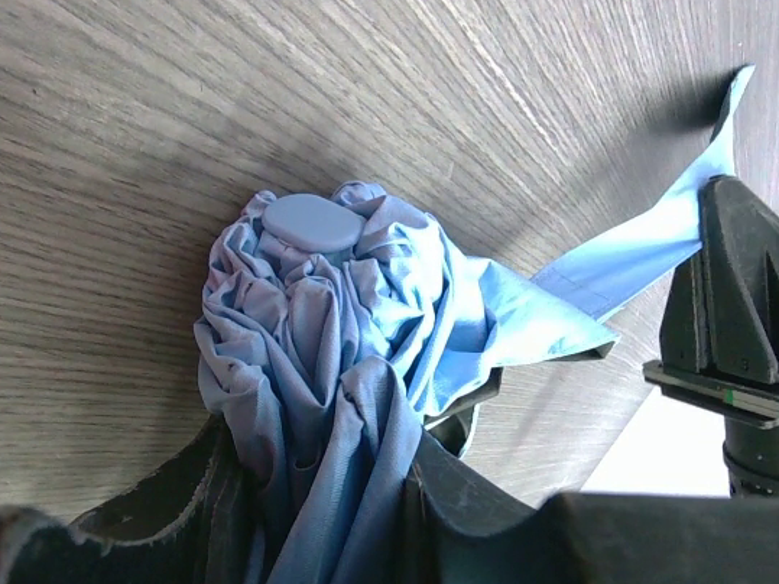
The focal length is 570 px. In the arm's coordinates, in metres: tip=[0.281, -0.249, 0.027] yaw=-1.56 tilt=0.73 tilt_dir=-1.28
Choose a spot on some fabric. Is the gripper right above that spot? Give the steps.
Fabric: at (330, 350)
Going straight down, the gripper lands at: (273, 378)
Error right in the image ≈ -0.016 m (measured in the arm's xy plane; from this camera angle, the point appears right of the landing spot)
Error up in the image ≈ 0.046 m
Image right, in the arm's axes = (cos(yaw), sin(yaw)) = (cos(-1.56), sin(-1.56)) = (0.011, -1.000)
Image up, in the arm's axes = (-sin(yaw), cos(yaw)) = (1.000, 0.011)
Move = error right * image right + error up * image up = -0.016 * (0.011, -1.000) + 0.046 * (1.000, 0.011) = (0.046, 0.017) m
Goal = tip + move = (0.281, -0.249) + (0.046, 0.017) = (0.327, -0.232) m
Distance to move = sqrt(0.046^2 + 0.017^2) = 0.049 m
Lined up (within 0.02 m)? 0.049 >= 0.02, so no
